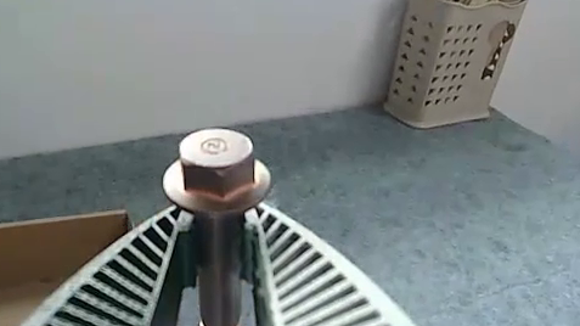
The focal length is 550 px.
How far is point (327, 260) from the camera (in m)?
0.10
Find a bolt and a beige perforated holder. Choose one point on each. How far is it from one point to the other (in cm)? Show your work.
Bolt: at (217, 156), depth ≈ 11.7 cm
Beige perforated holder: at (455, 46), depth ≈ 64.5 cm
Offset across the image ≈ 28.2 cm
Depth offset = 64.5 - 11.7 = 52.8 cm
Straight-line distance = √(offset across the image² + depth offset²) = √(28.2² + 52.8²) = 59.9 cm
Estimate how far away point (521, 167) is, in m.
0.63
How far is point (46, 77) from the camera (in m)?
0.49
